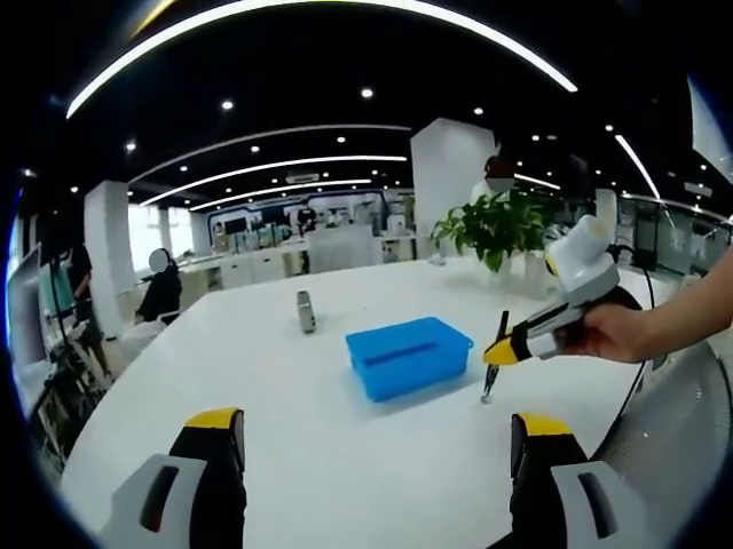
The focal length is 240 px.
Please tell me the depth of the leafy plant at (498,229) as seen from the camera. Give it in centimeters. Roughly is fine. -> 65 cm
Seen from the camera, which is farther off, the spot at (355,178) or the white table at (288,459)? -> The spot at (355,178)
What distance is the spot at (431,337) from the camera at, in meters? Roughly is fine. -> 0.44 m
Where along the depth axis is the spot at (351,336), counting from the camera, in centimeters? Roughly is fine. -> 39 cm
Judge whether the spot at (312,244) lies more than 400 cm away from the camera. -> No
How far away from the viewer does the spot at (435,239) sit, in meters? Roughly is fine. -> 0.80 m
